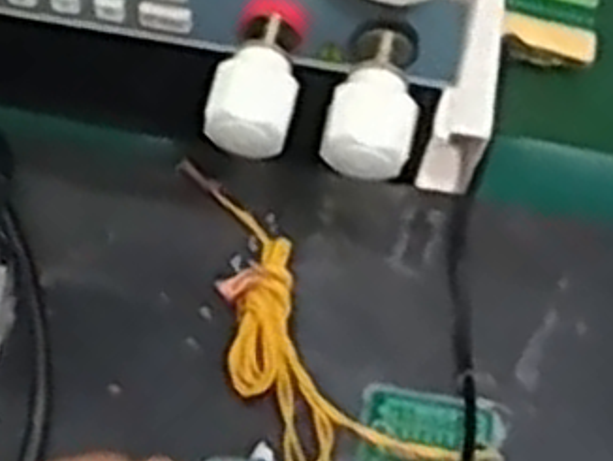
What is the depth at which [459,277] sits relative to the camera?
1.596 ft

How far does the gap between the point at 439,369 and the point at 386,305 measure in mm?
29

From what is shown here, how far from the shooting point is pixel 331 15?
366 millimetres

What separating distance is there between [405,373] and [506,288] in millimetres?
51

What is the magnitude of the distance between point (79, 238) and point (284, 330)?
0.263 ft

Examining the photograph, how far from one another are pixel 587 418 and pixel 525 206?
0.258 ft

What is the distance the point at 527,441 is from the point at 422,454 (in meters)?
0.04

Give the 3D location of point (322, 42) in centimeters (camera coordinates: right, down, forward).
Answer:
(0.4, -5.1, 37.3)

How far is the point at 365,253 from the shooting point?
1.598ft

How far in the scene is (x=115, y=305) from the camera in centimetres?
47.1

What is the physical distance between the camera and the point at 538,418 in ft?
1.54

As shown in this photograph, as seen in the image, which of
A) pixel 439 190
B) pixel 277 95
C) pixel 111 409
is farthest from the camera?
pixel 439 190

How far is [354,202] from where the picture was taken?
49.6 cm

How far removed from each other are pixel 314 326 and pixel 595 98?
37.4 cm

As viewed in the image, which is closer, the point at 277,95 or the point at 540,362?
the point at 277,95

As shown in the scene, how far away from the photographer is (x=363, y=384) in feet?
1.51

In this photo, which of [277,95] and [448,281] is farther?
[448,281]

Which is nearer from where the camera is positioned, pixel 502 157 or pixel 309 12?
pixel 309 12

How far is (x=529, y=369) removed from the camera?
0.48m

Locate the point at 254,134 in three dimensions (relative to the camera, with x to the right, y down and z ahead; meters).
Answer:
(-0.013, -0.024, 0.347)

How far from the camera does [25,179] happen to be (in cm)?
48.0

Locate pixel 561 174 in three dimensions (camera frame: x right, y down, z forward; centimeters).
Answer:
(9.1, -2.1, 51.1)

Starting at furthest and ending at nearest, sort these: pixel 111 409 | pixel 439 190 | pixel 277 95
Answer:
pixel 439 190 > pixel 111 409 > pixel 277 95
